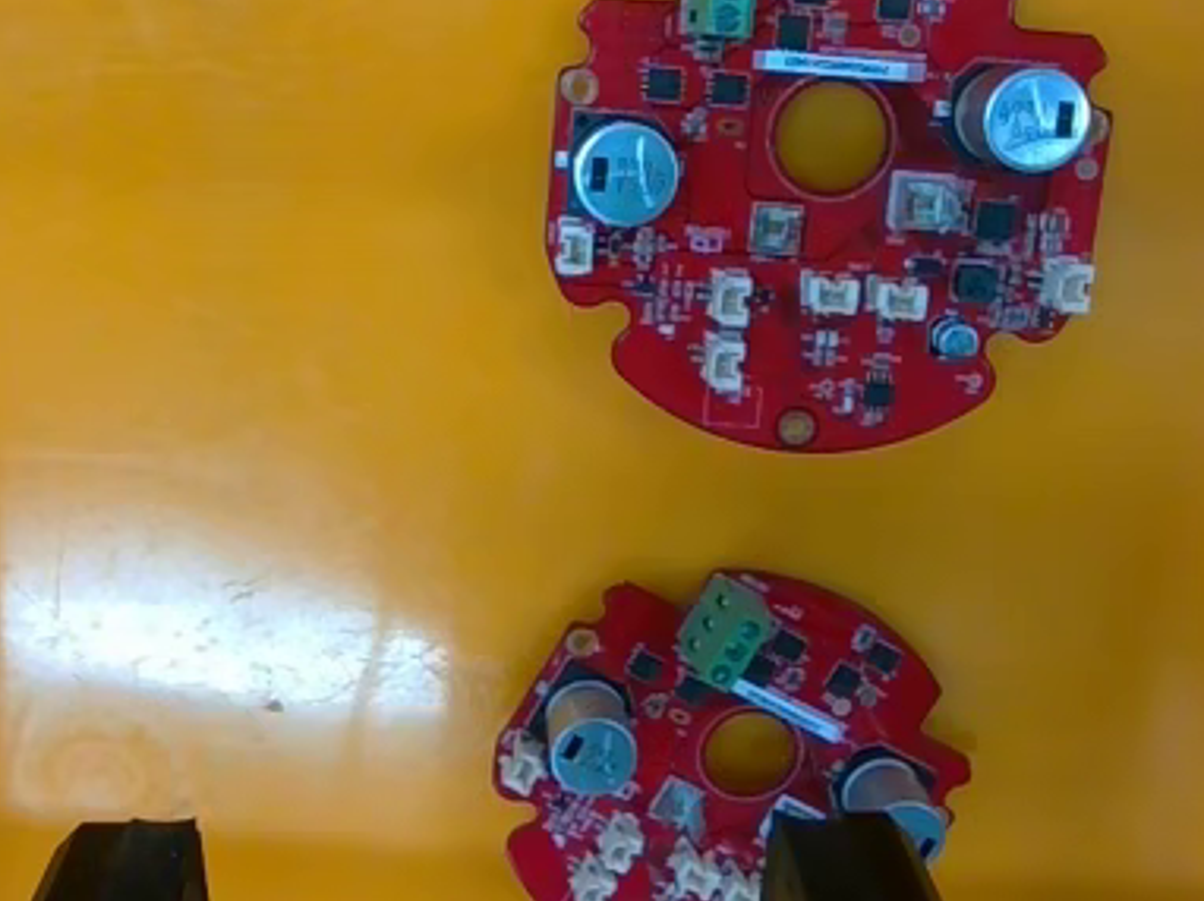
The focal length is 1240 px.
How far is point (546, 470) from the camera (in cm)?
23.5
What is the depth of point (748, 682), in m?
0.242
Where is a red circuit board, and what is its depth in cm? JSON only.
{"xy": [679, 874], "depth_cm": 24.5}
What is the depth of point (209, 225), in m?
0.222
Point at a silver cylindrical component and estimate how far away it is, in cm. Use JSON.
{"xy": [1013, 118], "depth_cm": 18.6}
